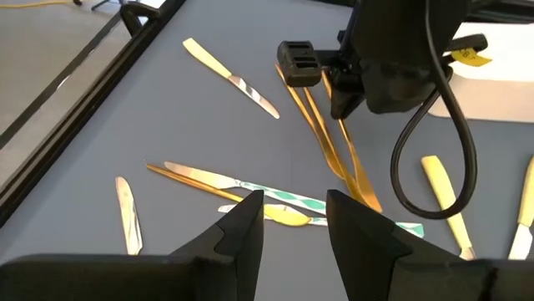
From the wrist cam's point of view, where is the gold knife located at (195,49) relative to the gripper's aim, horizontally and vertically? Roughly is fine. Say it as you would aloud. -> Left: thirteen centimetres, up: six centimetres.
How far in front of the end effector tip, along its axis, is the gold knife located at (195,49)? Roughly is fine. Say it as you would aloud. -> Thirty-eight centimetres.
What's the distance from the claw tips to the yellow utensil located at (289,218)? Roughly is fine. Say it as you would aloud. -> Twenty-one centimetres.
